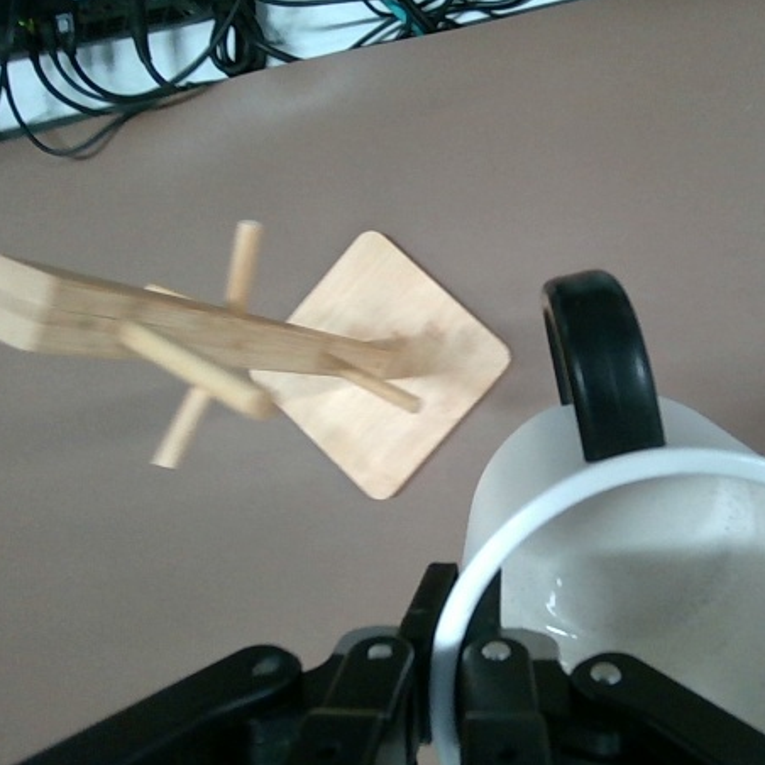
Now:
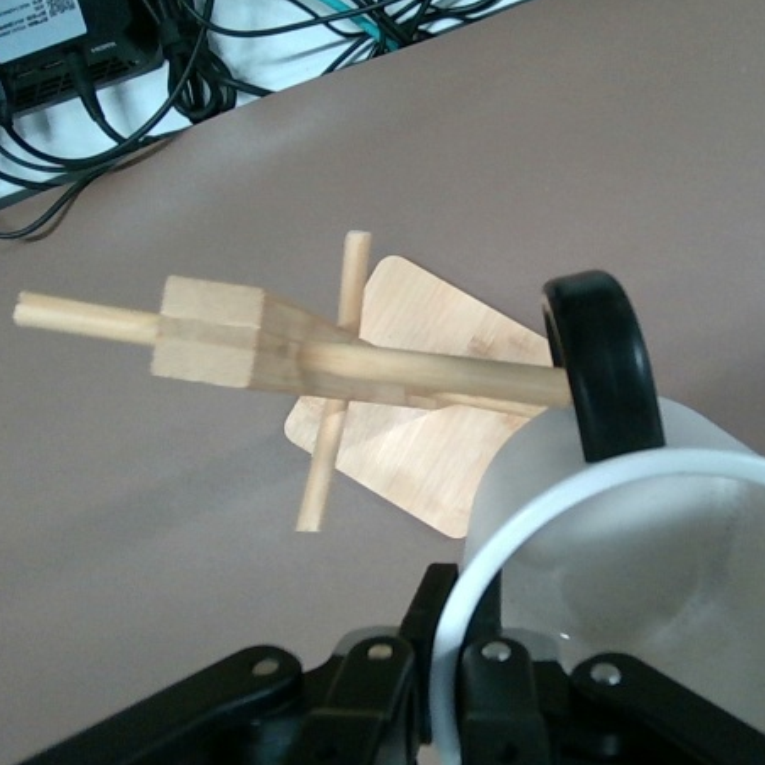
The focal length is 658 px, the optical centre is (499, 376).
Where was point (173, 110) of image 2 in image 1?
[209, 63]
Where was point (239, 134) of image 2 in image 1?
[263, 93]
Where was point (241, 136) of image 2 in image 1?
[265, 95]
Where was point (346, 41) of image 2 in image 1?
[378, 19]
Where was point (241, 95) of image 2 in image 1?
[270, 58]
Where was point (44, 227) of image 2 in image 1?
[90, 150]
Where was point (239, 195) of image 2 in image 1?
[254, 150]
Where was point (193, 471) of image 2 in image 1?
[171, 389]
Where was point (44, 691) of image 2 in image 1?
[23, 545]
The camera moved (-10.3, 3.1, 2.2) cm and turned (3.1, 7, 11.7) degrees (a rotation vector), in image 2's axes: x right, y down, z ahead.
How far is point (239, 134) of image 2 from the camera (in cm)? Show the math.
Same point in image 1: (263, 93)
Lens distortion: small
With the camera's turn undone = (263, 93) rotated by (-3.1, -7, -11.7) degrees = (122, 183)
Shift in x = 122 - 239 = -117 px
Pixels from centre = 122 - 499 = -377 px
Depth = (focal length * move right - pixels from centre * move ahead) / shift = (658 * (-10.3) - (-377) * 2.2) / (-117) = (-6777.4 - (-829.4)) / (-117) = -5948 / (-117) = 50.8 cm
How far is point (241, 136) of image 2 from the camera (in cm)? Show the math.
Same point in image 1: (265, 95)
Lens distortion: small
With the camera's turn undone = (265, 95) rotated by (-3.1, -7, -11.7) degrees = (124, 184)
Shift in x = 124 - 241 = -117 px
Pixels from centre = 124 - 499 = -375 px
Depth = (focal length * move right - pixels from centre * move ahead) / shift = (658 * (-10.3) - (-375) * 2.2) / (-117) = (-6777.4 - (-825)) / (-117) = -5952.4 / (-117) = 50.9 cm
